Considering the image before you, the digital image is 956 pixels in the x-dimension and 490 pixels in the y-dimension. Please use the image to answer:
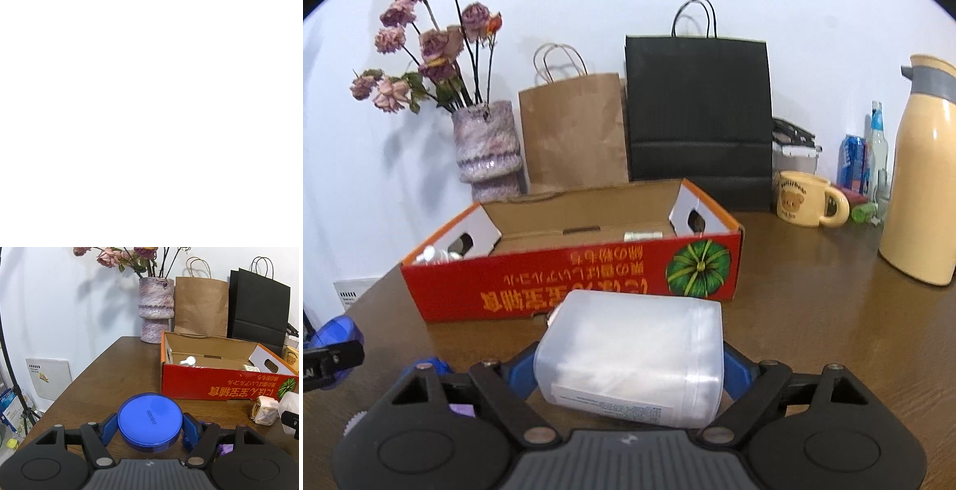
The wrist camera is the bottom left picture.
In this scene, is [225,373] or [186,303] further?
[186,303]

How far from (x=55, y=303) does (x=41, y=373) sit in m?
0.492

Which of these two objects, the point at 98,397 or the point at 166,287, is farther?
the point at 166,287

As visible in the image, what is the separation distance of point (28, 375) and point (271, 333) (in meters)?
1.462

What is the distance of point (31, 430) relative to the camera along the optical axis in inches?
7.33

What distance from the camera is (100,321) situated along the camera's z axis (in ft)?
2.215

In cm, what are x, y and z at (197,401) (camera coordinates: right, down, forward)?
(8.8, 6.0, 27.1)

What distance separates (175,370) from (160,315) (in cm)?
31.2

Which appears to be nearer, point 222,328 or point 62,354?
point 222,328

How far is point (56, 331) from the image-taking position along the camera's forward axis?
729 mm

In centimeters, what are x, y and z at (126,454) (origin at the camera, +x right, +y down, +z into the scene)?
(-2.9, 10.7, 17.3)

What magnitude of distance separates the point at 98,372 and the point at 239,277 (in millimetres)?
544

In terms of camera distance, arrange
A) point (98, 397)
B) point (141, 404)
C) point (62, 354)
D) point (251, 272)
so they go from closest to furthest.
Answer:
point (141, 404)
point (98, 397)
point (251, 272)
point (62, 354)

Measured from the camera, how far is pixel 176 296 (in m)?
0.542

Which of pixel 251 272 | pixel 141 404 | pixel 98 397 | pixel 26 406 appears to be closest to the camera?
pixel 141 404

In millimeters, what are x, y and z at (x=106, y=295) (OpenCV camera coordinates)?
(-189, -324, 615)

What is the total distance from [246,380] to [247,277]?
419 millimetres

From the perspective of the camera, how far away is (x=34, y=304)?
67.0cm

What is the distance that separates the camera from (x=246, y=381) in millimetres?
245

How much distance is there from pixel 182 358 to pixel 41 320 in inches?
31.69

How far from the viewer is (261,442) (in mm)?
65

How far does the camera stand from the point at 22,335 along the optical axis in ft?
2.546

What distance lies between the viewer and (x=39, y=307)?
67.8cm
